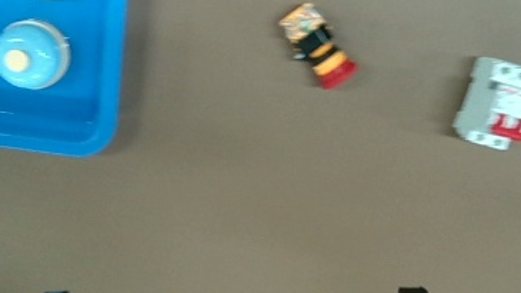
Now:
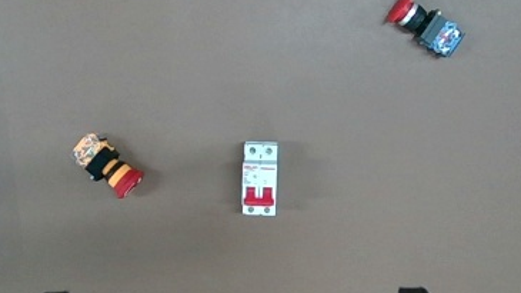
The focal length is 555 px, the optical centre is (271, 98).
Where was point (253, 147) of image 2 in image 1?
[506, 68]
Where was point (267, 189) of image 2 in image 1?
[519, 120]
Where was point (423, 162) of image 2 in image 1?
out of view
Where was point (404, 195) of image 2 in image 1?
out of view
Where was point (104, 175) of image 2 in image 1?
[312, 57]
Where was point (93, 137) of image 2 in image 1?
[311, 9]
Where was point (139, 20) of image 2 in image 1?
out of view
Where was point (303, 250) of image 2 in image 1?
[500, 191]
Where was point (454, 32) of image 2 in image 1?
out of view
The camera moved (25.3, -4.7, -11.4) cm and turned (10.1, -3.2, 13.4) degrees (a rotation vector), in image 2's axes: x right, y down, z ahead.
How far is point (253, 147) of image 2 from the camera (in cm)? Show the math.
Match in image 1: (506, 68)
Lens distortion: small
With the camera's turn undone = (506, 68) rotated by (-10.1, 3.2, -13.4) degrees = (540, 107)
Parallax in x = 540 - 253 = 287 px
Pixels from centre = 540 - 271 = 269 px
Depth = (focal length * move right - pixels from centre * move ahead) / parallax = (555 * 25.3 - 269 * (-11.4)) / 287 = (14041.5 - (-3066.6)) / 287 = 17108.1 / 287 = 59.6 cm
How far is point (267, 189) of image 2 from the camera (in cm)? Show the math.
Match in image 1: (519, 120)
Lens distortion: small
With the camera's turn undone = (519, 120) rotated by (-10.1, 3.2, -13.4) degrees = (571, 156)
Parallax in x = 571 - 267 = 304 px
Pixels from centre = 571 - 271 = 300 px
Depth = (focal length * move right - pixels from centre * move ahead) / parallax = (555 * 25.3 - 300 * (-11.4)) / 304 = (14041.5 - (-3420)) / 304 = 17461.5 / 304 = 57.4 cm
